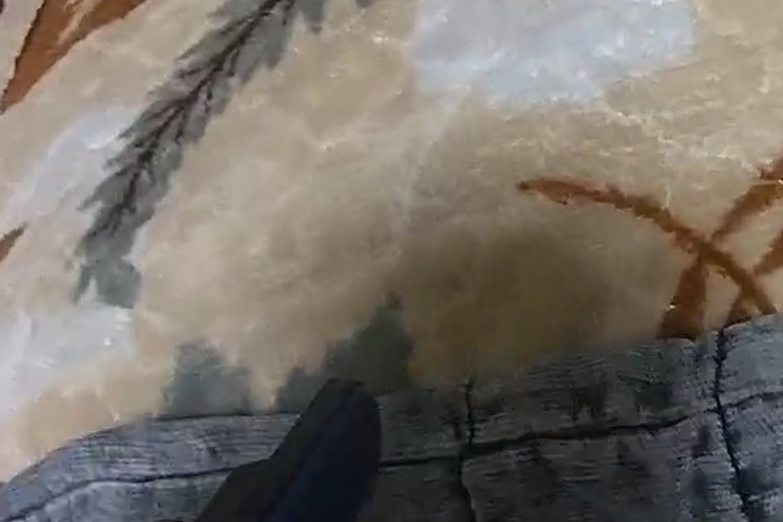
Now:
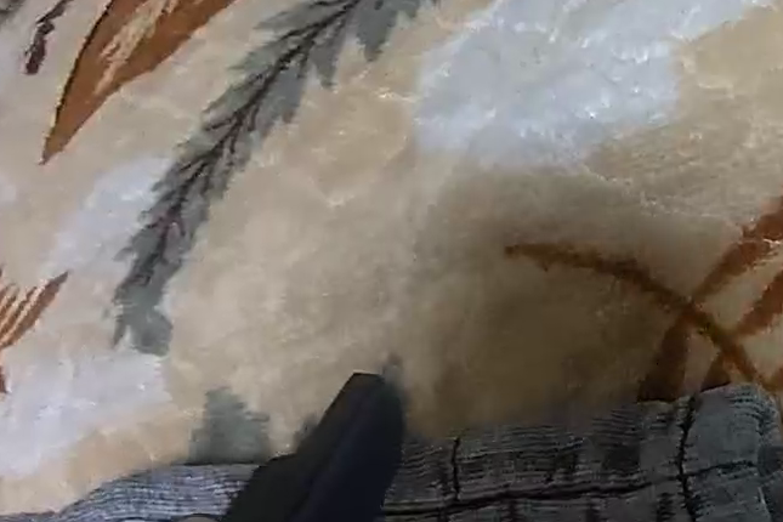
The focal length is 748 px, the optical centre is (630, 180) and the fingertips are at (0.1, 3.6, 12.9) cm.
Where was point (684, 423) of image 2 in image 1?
[717, 355]
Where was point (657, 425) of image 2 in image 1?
[686, 359]
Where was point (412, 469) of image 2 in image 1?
[417, 416]
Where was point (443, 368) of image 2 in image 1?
[449, 308]
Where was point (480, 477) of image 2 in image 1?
[497, 419]
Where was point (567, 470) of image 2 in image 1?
[593, 408]
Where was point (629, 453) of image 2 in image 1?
[659, 388]
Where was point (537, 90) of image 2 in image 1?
[545, 31]
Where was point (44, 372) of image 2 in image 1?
out of view
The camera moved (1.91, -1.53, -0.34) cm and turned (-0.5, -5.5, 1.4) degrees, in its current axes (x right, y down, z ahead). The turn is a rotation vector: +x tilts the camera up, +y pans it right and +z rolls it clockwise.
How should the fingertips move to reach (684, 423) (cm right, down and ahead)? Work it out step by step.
Same point in image 1: (717, 355)
Lens distortion: small
Corrected for the turn = (717, 355) rotated by (0.5, 5.5, -1.4) degrees = (795, 348)
Disparity in x = 795 − 684 = 111 px
Pixels from centre = 795 − 630 = 165 px
Depth = (focal length × move right − pixels from centre × move ahead) / disparity = (748 × 1.91 − 165 × (-0.34)) / 111 = (1428.68 − (-56.1)) / 111 = 1484.78 / 111 = 13.4 cm
Right of the camera ≈ 1.0 cm
Down from the camera ≈ 4.5 cm
From the fingertips = (right, down, depth) − fingertips = (1.0, 4.5, 13.4) − (0.1, 3.6, 12.9) = (0.9, 0.9, 0.5) cm
Between the fingers? yes
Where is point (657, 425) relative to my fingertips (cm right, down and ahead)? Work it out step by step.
Same point in image 1: (686, 359)
Lens distortion: small
Corrected for the turn = (686, 359) rotated by (0.5, 5.5, -1.4) degrees = (763, 352)
Disparity in x = 763 − 657 = 106 px
Pixels from centre = 763 − 630 = 133 px
Depth = (focal length × move right − pixels from centre × move ahead) / disparity = (748 × 1.91 − 133 × (-0.34)) / 106 = (1428.68 − (-45.22)) / 106 = 1473.9 / 106 = 13.9 cm
Right of the camera ≈ 0.5 cm
Down from the camera ≈ 4.8 cm
From the fingertips = (right, down, depth) − fingertips = (0.5, 4.8, 13.9) − (0.1, 3.6, 12.9) = (0.4, 1.2, 1.0) cm
Between the fingers? maybe
